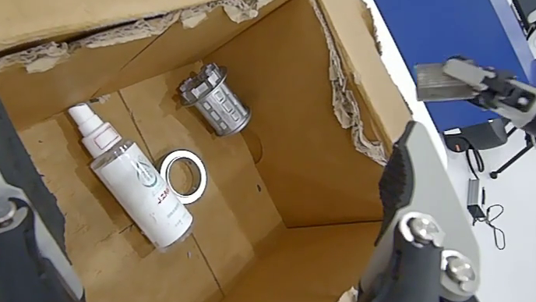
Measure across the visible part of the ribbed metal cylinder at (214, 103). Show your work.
Real size ~ 7.1 cm
Edge pixels: (196, 73), (233, 134)
Apparent size = sqrt((233 - 196)**2 + (134 - 73)**2) = 71 px
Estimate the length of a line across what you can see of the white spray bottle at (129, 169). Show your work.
Real size ~ 3.8 cm
Edge pixels: (107, 187), (146, 157)
Apparent size = sqrt((146 - 107)**2 + (187 - 157)**2) = 49 px
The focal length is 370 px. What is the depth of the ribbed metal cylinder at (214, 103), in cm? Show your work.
Depth = focal length * real size / apparent size = 370 * 7.1 / 71 = 37.0 cm
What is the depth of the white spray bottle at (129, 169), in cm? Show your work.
Depth = focal length * real size / apparent size = 370 * 3.8 / 49 = 28.7 cm
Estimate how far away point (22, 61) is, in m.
0.150
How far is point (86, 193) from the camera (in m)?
0.300
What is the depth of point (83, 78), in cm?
22.6
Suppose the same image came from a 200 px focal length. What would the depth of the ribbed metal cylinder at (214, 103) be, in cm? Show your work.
Depth = focal length * real size / apparent size = 200 * 7.1 / 71 = 20.0 cm
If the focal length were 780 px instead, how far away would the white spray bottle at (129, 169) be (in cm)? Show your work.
Depth = focal length * real size / apparent size = 780 * 3.8 / 49 = 60.5 cm
